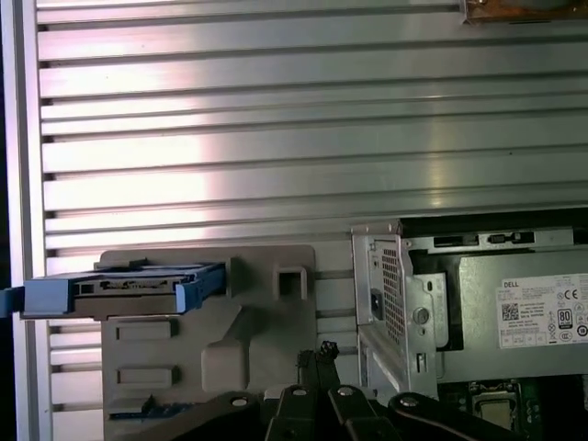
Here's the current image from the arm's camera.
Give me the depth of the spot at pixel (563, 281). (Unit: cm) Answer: 22 cm.
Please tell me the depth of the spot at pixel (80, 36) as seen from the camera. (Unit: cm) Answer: 38 cm.
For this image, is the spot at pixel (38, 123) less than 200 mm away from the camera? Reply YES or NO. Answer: NO.
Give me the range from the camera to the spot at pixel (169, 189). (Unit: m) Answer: 0.38 m.
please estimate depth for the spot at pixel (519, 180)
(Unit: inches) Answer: 15 in.
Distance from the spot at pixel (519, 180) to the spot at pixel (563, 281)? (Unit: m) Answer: 0.20 m.
